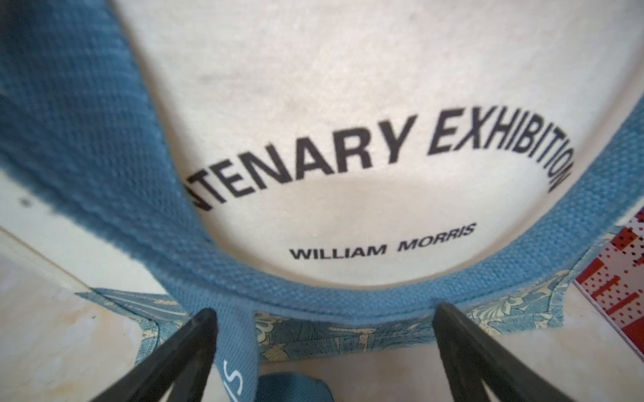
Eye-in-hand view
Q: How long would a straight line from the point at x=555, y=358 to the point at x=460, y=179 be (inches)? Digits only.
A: 8.2
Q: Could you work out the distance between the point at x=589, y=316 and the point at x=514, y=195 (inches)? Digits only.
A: 9.0
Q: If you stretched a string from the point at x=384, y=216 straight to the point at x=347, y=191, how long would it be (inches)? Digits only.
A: 0.7
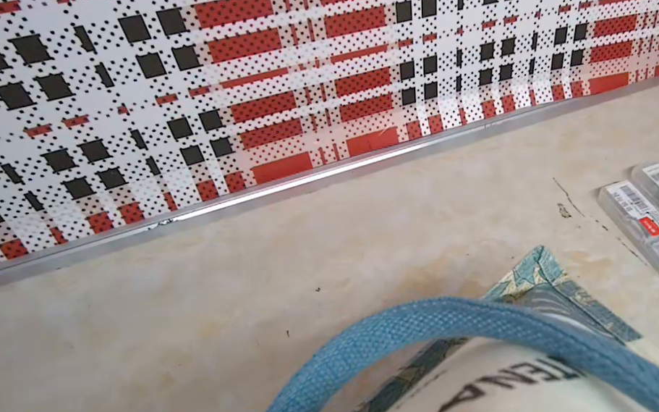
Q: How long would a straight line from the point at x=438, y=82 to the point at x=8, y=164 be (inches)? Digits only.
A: 17.7
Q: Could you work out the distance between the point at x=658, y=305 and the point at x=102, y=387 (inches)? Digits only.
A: 19.0
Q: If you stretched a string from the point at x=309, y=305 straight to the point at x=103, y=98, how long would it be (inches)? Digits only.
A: 10.8
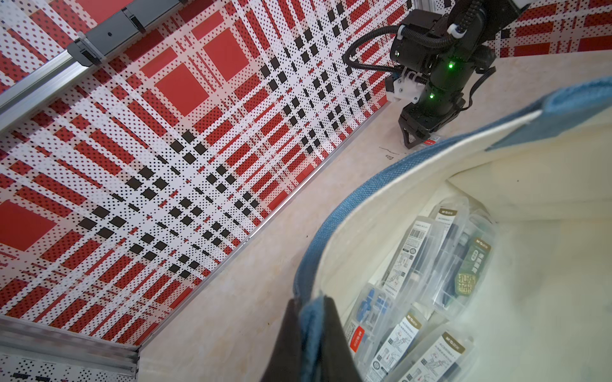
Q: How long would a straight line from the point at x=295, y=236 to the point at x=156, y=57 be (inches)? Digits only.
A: 17.4
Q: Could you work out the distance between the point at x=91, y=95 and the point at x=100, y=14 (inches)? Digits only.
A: 4.8
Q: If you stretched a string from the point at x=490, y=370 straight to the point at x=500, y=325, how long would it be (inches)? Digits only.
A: 1.7
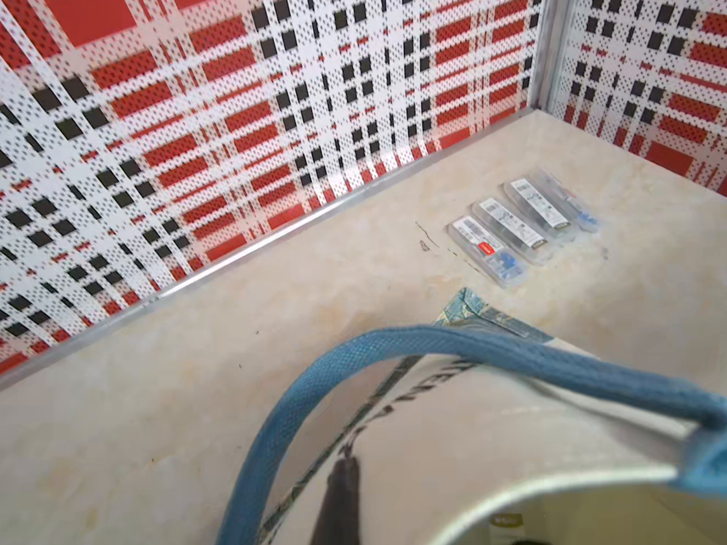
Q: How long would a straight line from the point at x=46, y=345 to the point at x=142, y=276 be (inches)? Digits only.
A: 6.9
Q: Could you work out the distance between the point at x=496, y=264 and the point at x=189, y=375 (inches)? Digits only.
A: 16.8
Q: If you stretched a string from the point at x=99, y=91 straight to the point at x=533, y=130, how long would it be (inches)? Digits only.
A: 26.8
